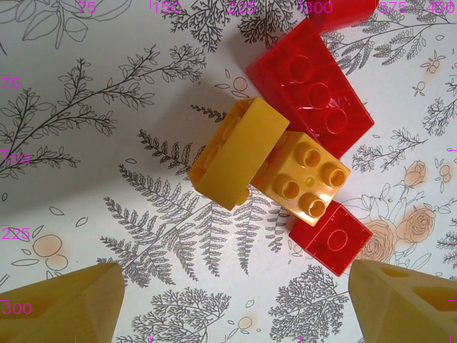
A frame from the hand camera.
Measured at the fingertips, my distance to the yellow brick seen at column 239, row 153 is 1.9 inches.
